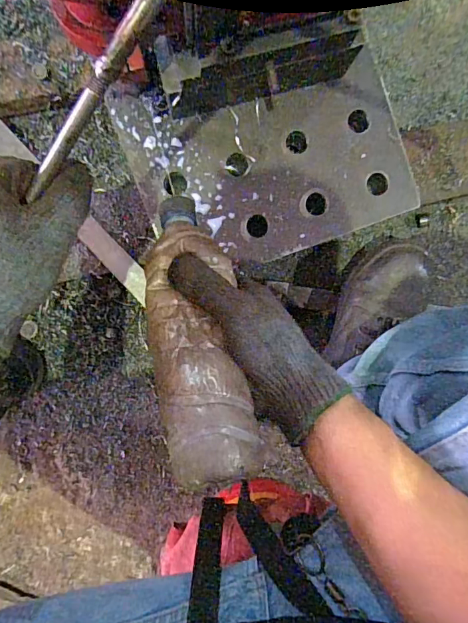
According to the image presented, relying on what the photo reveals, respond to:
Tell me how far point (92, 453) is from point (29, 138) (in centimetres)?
42.7

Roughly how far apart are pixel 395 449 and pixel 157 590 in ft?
0.751

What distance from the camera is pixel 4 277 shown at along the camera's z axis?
249mm

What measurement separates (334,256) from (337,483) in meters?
0.380

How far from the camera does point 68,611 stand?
1.057 ft

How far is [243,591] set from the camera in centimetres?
34.9

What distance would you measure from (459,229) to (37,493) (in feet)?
2.300

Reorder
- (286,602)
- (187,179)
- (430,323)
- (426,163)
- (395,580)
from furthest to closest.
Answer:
(426,163), (187,179), (430,323), (286,602), (395,580)

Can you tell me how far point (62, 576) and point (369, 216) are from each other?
641mm

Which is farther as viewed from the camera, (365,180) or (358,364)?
(365,180)

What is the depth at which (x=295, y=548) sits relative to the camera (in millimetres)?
355

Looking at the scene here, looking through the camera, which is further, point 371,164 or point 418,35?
point 418,35

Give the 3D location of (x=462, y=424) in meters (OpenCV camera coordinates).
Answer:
(0.152, 0.076, 0.292)

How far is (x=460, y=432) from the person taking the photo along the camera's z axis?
291mm

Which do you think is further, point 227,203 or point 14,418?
point 14,418

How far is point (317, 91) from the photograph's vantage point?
1.613 feet

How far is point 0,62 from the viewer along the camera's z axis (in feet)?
1.691

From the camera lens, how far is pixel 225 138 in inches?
19.44

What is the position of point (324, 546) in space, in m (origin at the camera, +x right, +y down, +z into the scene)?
(0.071, 0.186, 0.346)

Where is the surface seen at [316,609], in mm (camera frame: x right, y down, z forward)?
(60, 218, 319)

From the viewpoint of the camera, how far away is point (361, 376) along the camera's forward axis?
0.448 meters

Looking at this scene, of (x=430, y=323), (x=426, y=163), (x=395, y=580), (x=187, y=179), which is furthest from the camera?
(x=426, y=163)

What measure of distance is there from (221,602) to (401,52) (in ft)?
2.222
